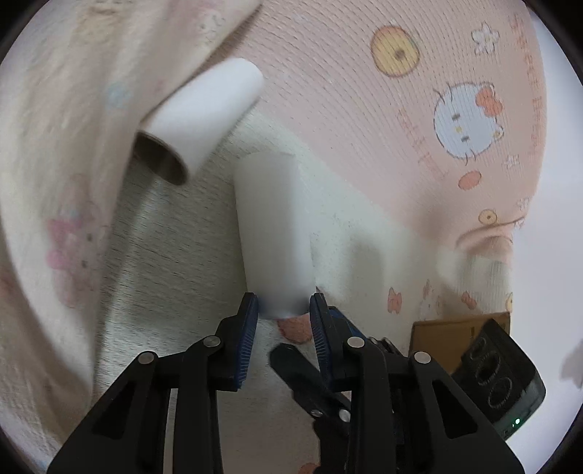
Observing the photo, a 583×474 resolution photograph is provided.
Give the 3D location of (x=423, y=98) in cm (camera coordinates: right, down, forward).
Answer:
(17.1, -18.1, 20.0)

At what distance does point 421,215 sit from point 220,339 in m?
0.447

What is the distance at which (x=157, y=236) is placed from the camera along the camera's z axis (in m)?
0.121

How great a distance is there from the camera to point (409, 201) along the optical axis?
351 mm

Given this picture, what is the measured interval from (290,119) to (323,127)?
1.59 inches

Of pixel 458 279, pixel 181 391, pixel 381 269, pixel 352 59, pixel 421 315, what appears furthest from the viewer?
pixel 458 279

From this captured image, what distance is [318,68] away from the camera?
6.83 inches

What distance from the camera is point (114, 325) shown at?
0.307 ft

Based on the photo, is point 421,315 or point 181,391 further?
point 421,315

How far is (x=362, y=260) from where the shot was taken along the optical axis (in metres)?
0.262

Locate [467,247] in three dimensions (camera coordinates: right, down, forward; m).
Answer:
(0.540, 0.016, 0.518)

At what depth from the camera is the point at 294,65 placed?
168 millimetres

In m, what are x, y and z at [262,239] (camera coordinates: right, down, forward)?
(-0.015, -0.002, 0.132)

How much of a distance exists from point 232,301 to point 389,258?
0.811 ft

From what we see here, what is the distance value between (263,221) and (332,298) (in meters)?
0.126

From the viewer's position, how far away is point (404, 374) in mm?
62

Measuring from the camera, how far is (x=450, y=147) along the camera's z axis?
28.0 centimetres

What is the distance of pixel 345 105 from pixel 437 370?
0.249 meters

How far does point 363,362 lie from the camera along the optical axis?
64mm

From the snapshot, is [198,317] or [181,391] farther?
[198,317]

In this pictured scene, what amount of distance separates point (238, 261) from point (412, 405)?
13.6 centimetres

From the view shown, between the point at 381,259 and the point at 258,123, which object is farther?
the point at 381,259

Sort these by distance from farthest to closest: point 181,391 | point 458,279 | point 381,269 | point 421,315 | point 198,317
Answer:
point 458,279 → point 421,315 → point 381,269 → point 198,317 → point 181,391
